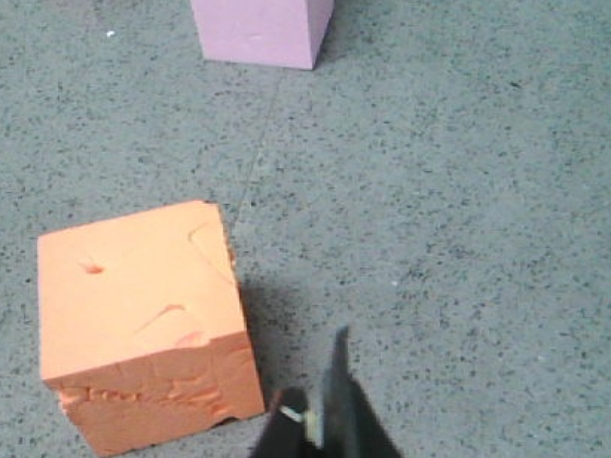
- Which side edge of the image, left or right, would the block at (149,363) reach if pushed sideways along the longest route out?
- right
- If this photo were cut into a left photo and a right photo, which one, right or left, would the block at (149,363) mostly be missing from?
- right
